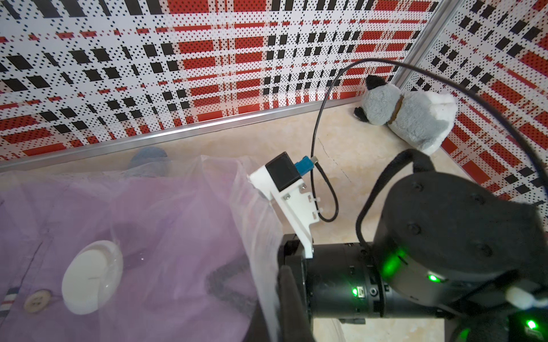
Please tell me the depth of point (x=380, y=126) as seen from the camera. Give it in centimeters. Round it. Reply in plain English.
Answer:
Point (x=380, y=126) is at a depth of 59 centimeters.
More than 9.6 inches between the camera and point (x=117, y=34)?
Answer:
Yes.
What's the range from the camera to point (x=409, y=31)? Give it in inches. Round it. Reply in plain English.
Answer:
From where the picture was taken, point (x=409, y=31) is about 23 inches away.
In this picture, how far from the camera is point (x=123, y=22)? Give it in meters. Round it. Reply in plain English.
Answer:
The z-distance from the camera to point (x=123, y=22) is 0.32 meters.
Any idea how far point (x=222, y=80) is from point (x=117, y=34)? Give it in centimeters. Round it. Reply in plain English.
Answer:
Taking depth into account, point (x=222, y=80) and point (x=117, y=34) are 20 centimeters apart.
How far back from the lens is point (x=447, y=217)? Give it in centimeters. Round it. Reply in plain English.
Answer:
Point (x=447, y=217) has a depth from the camera of 10 centimeters.
